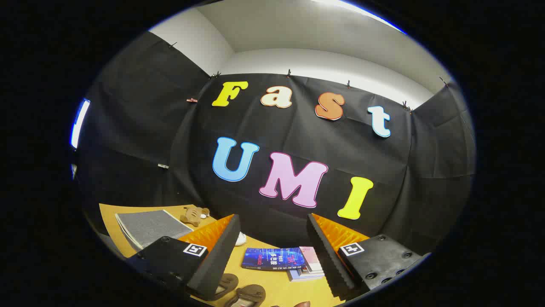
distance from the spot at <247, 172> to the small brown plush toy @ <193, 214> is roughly 18.3in
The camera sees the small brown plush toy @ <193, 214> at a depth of 26.1in.
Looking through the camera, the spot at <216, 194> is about 34.9in away.
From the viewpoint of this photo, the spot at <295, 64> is 41.0in away.
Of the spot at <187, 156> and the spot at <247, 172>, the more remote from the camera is the spot at <187, 156>.
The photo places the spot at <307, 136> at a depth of 32.5in.
